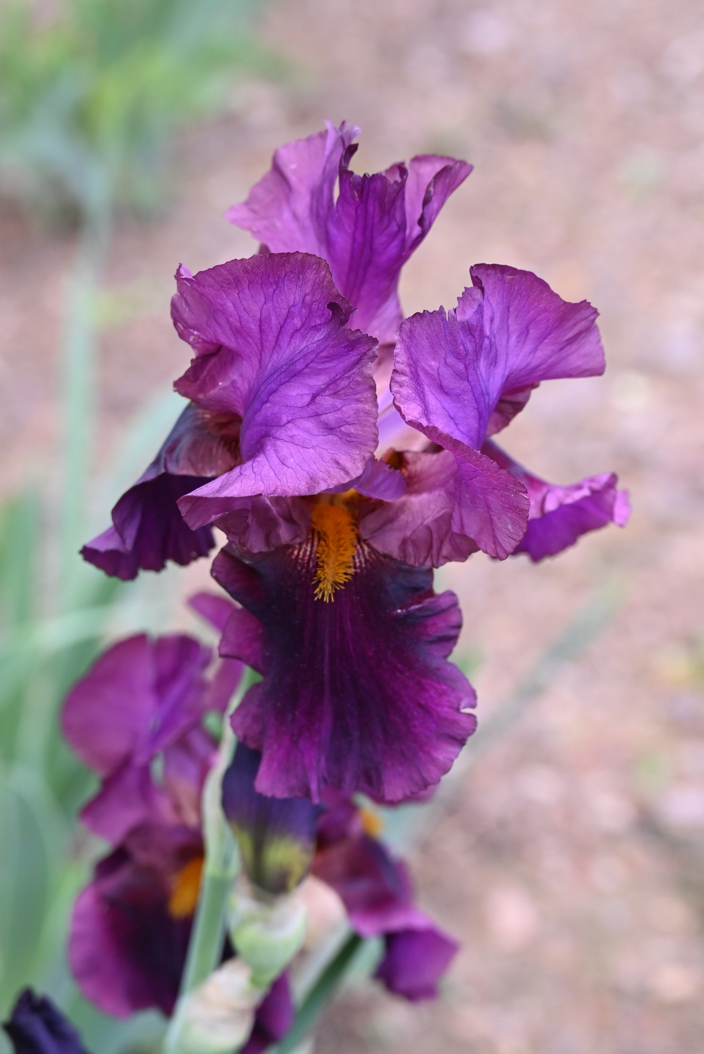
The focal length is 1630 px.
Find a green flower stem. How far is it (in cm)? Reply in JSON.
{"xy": [216, 862], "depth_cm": 37.1}
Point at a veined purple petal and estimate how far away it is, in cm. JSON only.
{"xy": [481, 400], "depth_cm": 33.5}
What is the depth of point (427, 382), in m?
0.32
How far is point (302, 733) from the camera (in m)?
0.34
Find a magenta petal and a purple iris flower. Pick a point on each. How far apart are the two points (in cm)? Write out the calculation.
Magenta petal: pixel (277, 378), depth ≈ 33.1 cm
Purple iris flower: pixel (361, 468), depth ≈ 31.8 cm
Gap across the image ≈ 2.5 cm
Depth gap = 33.1 - 31.8 = 1.3 cm
Total distance = sqrt(gap across the image^2 + depth gap^2) = sqrt(2.5^2 + 1.3^2) = 2.8 cm
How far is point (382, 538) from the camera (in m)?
0.34
